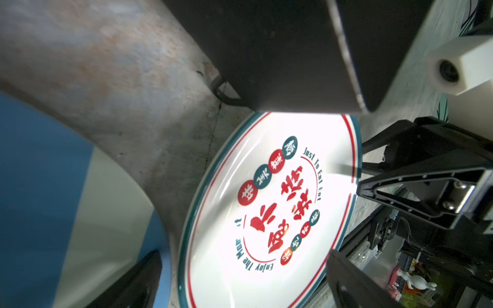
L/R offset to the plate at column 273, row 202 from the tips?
Right: 2.4 cm.
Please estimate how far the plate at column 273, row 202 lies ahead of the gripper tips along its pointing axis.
4.8 cm.
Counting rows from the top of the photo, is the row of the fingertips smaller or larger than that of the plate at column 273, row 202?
Larger.
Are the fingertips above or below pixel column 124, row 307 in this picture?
Above.
